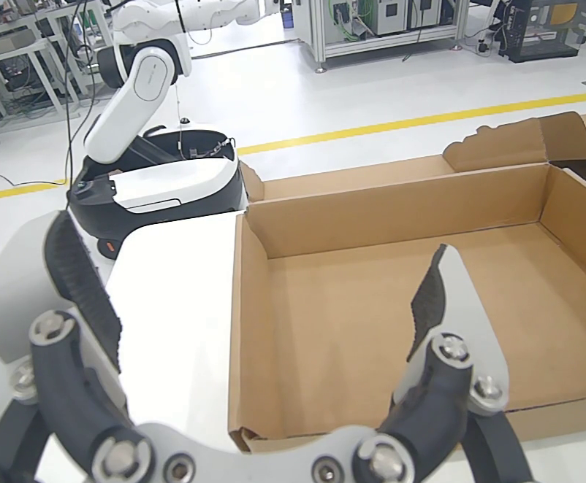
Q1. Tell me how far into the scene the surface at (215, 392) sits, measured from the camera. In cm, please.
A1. 29.5 centimetres

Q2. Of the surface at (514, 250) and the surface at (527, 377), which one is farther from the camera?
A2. The surface at (514, 250)

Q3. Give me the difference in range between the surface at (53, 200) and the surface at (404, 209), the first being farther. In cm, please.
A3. 155.6 centimetres

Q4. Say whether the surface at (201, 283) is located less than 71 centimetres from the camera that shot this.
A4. Yes

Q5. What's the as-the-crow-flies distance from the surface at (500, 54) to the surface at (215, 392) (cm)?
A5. 337.4 centimetres

